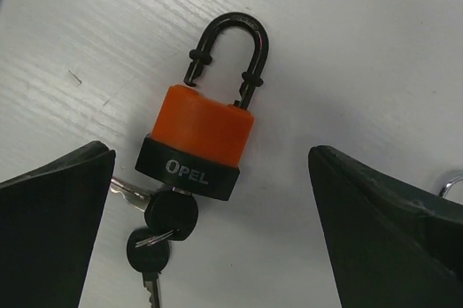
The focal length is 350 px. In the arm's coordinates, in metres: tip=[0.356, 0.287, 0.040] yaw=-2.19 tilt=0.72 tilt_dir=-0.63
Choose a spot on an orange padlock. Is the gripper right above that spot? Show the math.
Orange padlock: pixel (191, 152)
Going straight down, the gripper lands at: (209, 146)
Offset right in the image ≈ -0.008 m
Offset up in the image ≈ -0.002 m
Image right, in the arm's axes = (cos(yaw), sin(yaw)) = (cos(-2.19), sin(-2.19)) = (-0.580, -0.814)
Image up, in the arm's axes = (-sin(yaw), cos(yaw)) = (0.814, -0.580)
Move = offset right × image right + offset up × image up = -0.008 × (-0.580, -0.814) + (-0.002) × (0.814, -0.580) = (0.003, 0.008) m
Goal = tip + move = (0.356, 0.287) + (0.003, 0.008) = (0.359, 0.295) m
Length of the move = √(0.003² + 0.008²) = 0.009 m
Lined up (within 0.02 m)? 0.009 < 0.02, so yes
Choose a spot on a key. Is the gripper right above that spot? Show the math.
Key: pixel (148, 259)
Going straight down, the gripper lands at: (209, 146)
Offset right in the image ≈ -0.032 m
Offset up in the image ≈ -0.065 m
Image right, in the arm's axes = (cos(yaw), sin(yaw)) = (cos(-2.19), sin(-2.19)) = (-0.580, -0.814)
Image up, in the arm's axes = (-sin(yaw), cos(yaw)) = (0.814, -0.580)
Move = offset right × image right + offset up × image up = -0.032 × (-0.580, -0.814) + (-0.065) × (0.814, -0.580) = (-0.034, 0.064) m
Goal = tip + move = (0.356, 0.287) + (-0.034, 0.064) = (0.322, 0.351) m
Length of the move = √((-0.034)² + 0.064²) = 0.072 m
Lined up (within 0.02 m)? 0.072 ≥ 0.02, so no
